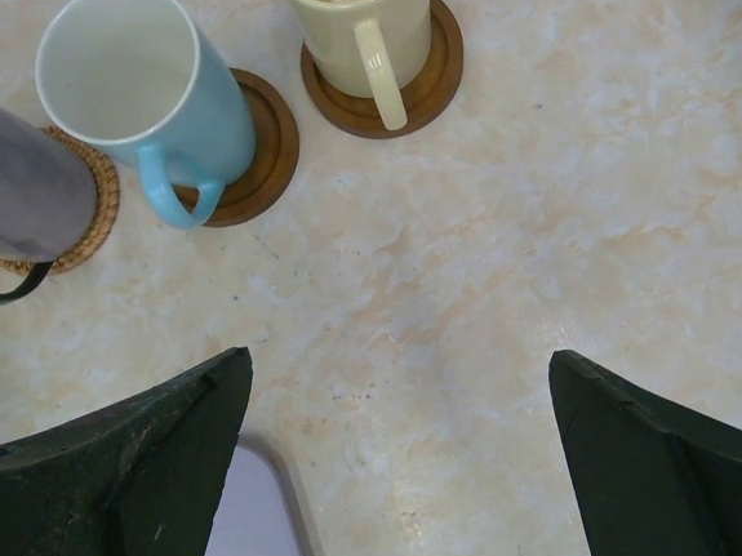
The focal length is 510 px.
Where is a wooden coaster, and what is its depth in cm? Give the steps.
Pixel: (248, 196)
Edge pixels: (246, 220), (269, 86)
Span in the image = √((269 − 246)² + (220 − 86)²) = 136 px
Physical span ≈ 9.2 cm
Distance = focal length × physical span ÷ span in the image = 510 × 9.2 ÷ 136 = 34.5 cm
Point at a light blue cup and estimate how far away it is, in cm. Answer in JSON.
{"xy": [133, 80], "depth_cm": 28.7}
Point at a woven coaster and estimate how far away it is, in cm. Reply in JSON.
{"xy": [101, 167], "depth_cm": 34.6}
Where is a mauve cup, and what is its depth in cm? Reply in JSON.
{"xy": [47, 183], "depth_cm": 29.1}
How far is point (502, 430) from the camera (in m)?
0.307
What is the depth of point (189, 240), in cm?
34.0
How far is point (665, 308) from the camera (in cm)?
30.8
